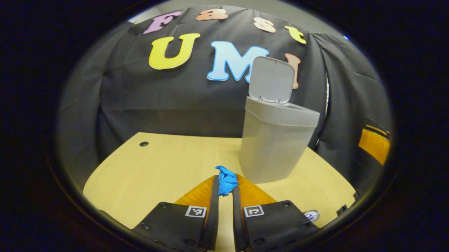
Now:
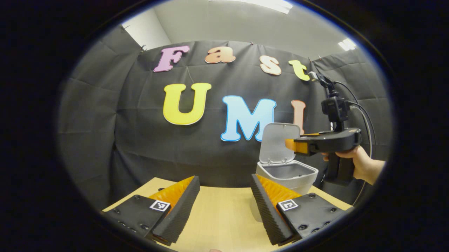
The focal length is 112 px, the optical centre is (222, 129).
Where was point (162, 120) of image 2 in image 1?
[147, 68]
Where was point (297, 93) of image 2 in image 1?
[292, 50]
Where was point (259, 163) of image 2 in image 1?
[248, 97]
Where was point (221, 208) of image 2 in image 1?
[207, 157]
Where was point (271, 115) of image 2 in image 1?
hidden
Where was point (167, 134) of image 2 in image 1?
[151, 81]
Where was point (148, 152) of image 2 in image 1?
[132, 104]
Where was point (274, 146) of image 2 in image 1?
[266, 82]
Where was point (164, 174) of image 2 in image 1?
[148, 127]
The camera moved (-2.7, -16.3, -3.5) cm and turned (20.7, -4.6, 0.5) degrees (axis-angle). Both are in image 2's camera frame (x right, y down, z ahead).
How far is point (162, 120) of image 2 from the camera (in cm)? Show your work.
Same point in image 1: (147, 68)
Lens distortion: too large to triangulate
Estimated depth: about 71.8 cm
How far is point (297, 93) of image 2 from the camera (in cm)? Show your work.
Same point in image 1: (292, 50)
Lens distortion: too large to triangulate
Estimated depth: about 77.8 cm
